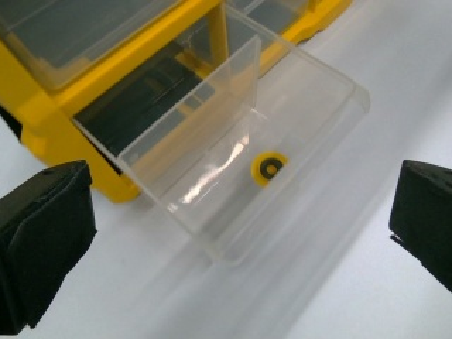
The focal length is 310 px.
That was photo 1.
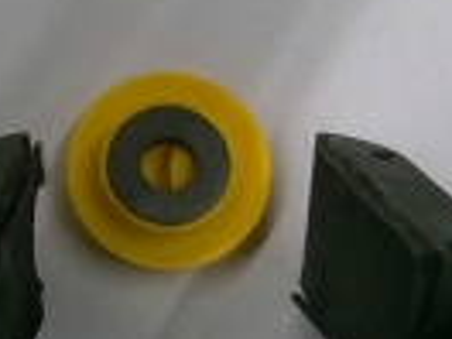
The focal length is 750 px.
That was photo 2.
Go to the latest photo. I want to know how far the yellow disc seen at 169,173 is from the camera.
Approx. 112 mm.
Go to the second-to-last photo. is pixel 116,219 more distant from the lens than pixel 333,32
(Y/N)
N.
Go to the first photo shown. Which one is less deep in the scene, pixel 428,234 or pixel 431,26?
Pixel 428,234.
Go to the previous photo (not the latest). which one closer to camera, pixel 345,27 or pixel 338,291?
Pixel 338,291.
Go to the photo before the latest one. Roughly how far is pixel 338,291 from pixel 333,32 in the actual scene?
Approx. 255 mm.
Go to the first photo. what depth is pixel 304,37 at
Approx. 306 mm.
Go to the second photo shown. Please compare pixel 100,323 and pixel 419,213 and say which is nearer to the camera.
Pixel 419,213.
